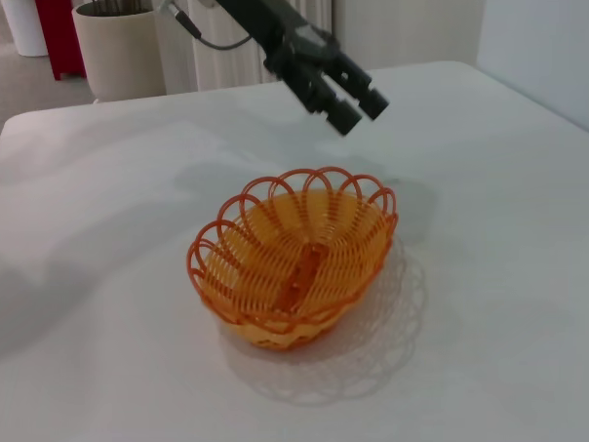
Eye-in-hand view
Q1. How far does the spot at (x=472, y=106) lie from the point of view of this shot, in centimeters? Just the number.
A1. 68

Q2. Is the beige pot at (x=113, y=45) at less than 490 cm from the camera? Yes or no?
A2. Yes.

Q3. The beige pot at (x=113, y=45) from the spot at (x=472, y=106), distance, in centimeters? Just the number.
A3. 172

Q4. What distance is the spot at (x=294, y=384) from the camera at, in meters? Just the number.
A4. 0.33

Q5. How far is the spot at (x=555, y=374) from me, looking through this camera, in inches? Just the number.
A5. 13

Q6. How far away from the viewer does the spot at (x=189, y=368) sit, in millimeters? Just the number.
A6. 347

